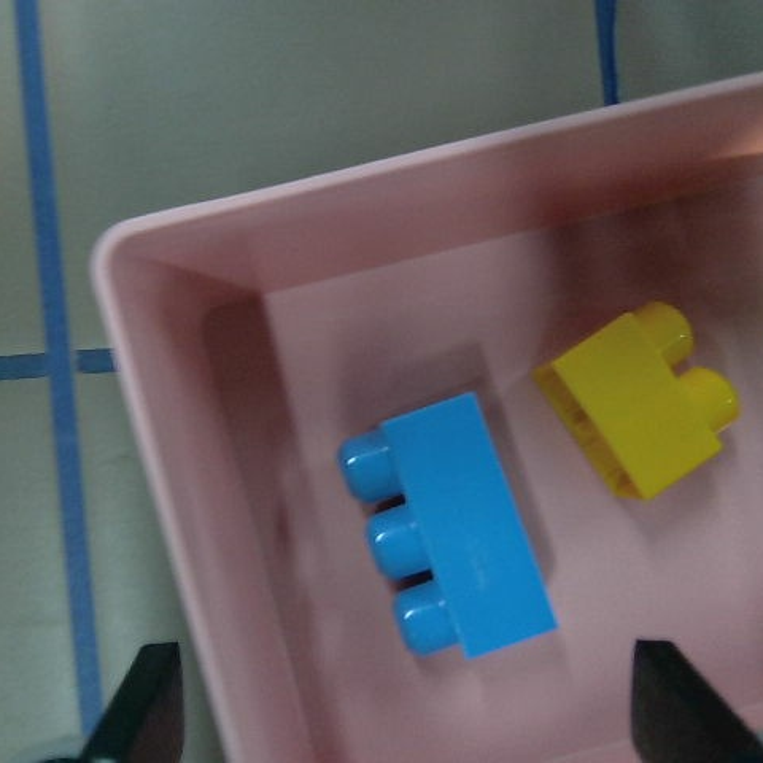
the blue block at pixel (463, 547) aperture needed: 5.8 centimeters.
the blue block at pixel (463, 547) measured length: 9.5 centimeters.
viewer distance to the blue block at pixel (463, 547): 27.8 centimeters.
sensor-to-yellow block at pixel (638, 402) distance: 28.0 centimeters.
